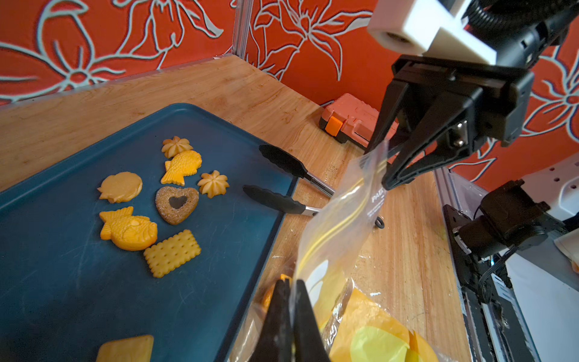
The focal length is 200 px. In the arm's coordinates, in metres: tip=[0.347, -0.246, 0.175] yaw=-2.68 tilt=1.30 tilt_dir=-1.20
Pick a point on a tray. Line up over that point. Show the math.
Tray: pixel (62, 282)
Spot straight below the gripper: (244, 348)
Error right in the picture ~ -0.170 m
Error up in the picture ~ 0.035 m
Picture right, in the arm's axes = (cos(yaw), sin(yaw)) = (cos(-2.68), sin(-2.68)) = (-0.895, -0.445)
Picture up, in the arm's axes = (-sin(yaw), cos(yaw)) = (0.445, -0.895)
Move = error right * picture right + error up * picture up = -0.170 * (-0.895, -0.445) + 0.035 * (0.445, -0.895) = (0.168, 0.044) m
New position = tip + move = (0.347, -0.246) + (0.168, 0.044) = (0.515, -0.202) m
Distance to move = sqrt(0.168**2 + 0.044**2) = 0.174 m
Lined up to begin with (within 0.02 m)? 0.174 >= 0.02, so no
